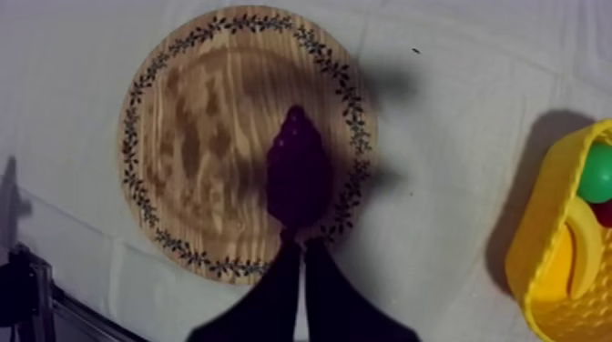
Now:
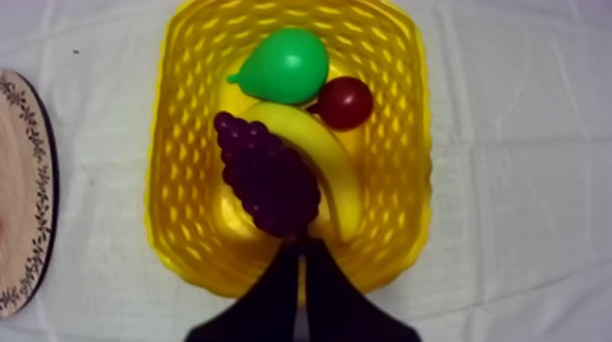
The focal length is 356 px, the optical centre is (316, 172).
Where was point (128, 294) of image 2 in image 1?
[410, 296]
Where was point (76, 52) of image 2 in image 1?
[415, 51]
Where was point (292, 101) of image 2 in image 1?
[593, 201]
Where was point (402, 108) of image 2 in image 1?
out of view
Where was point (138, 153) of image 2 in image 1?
[466, 184]
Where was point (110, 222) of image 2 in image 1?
[419, 234]
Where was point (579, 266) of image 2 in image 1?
out of view
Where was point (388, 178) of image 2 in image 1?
out of view
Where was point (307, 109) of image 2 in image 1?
[591, 202]
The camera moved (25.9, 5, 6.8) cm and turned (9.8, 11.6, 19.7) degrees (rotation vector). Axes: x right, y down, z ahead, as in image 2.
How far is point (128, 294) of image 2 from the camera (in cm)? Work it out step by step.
In image 1: (410, 296)
Lens distortion: too large to triangulate
Depth by eye ≈ 28.8 cm
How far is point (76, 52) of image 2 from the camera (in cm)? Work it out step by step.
In image 1: (415, 51)
Lens distortion: too large to triangulate
Depth by eye ≈ 31.0 cm
